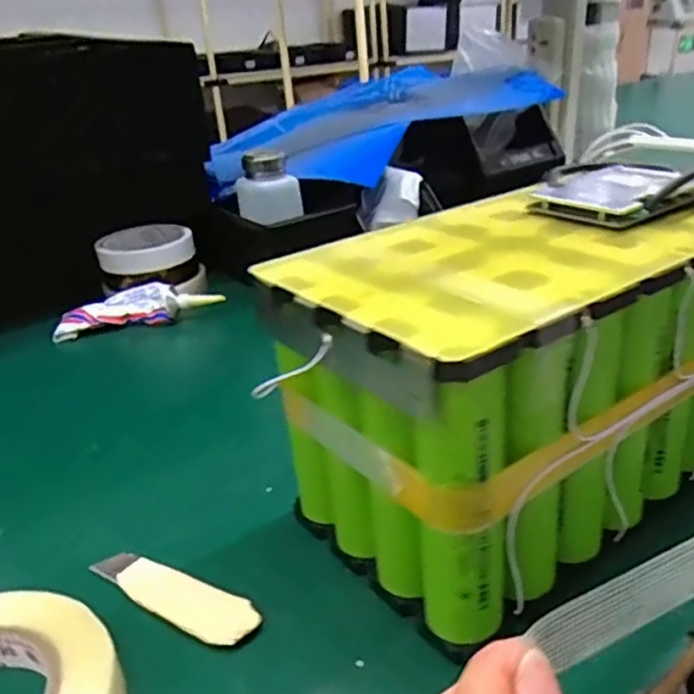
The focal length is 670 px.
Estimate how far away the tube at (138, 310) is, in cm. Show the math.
Edges: (56, 326), (225, 296)
True size across the view ≈ 16.0 cm
Apparent size = sqrt((225 - 56)^2 + (326 - 296)^2) = 172 px
Distance = focal length * true size / apparent size = 670 * 16.0 / 172 = 62.3 cm
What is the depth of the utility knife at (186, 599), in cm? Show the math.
Edges: (89, 566), (252, 633)
True size across the view ≈ 8.4 cm
Apparent size = sqrt((252 - 89)^2 + (633 - 566)^2) = 176 px
Distance = focal length * true size / apparent size = 670 * 8.4 / 176 = 32.0 cm
